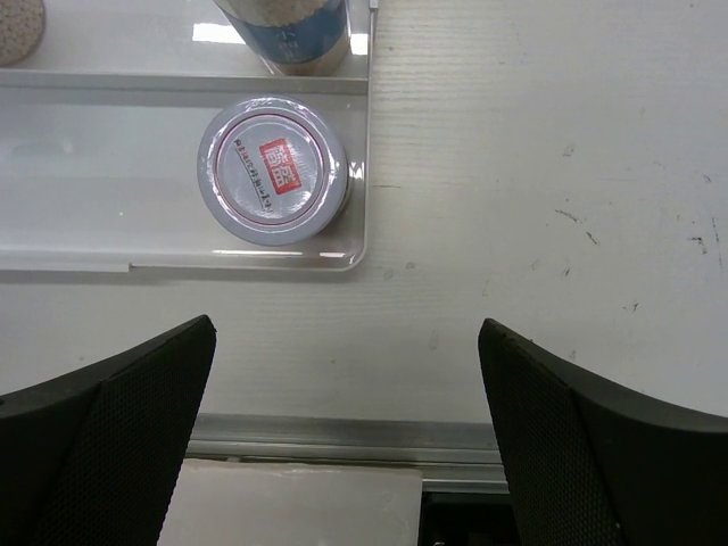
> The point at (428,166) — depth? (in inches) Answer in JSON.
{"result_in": 11}
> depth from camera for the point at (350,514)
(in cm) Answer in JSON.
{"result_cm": 31}
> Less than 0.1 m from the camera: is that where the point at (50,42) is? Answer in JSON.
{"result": false}
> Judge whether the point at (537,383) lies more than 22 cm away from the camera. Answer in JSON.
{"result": false}
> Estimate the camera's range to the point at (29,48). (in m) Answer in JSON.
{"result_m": 0.26}
